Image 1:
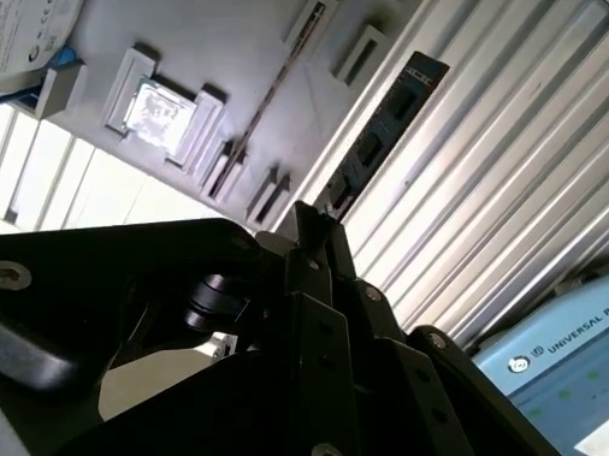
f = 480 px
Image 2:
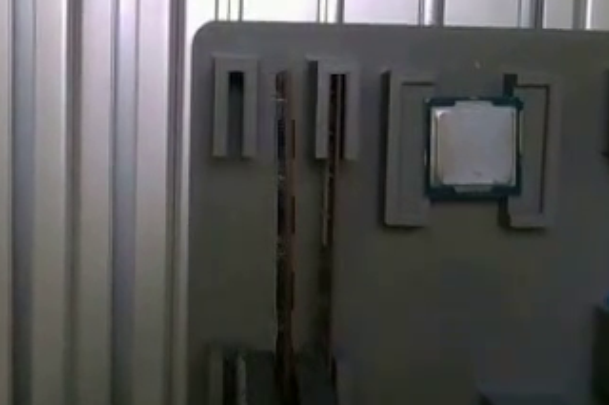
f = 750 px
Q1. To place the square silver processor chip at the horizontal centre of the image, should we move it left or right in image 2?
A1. Left

